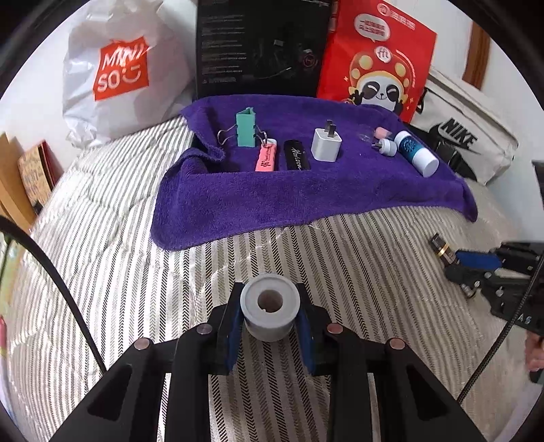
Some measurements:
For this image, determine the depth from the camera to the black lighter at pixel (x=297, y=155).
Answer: 20 cm
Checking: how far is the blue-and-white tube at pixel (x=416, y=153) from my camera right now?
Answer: 22 cm
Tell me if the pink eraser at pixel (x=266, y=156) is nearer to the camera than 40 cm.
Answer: yes
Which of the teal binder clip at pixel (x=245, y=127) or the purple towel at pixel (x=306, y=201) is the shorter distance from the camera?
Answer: the purple towel
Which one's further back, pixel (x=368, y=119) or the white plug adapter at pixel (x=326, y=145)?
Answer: pixel (x=368, y=119)
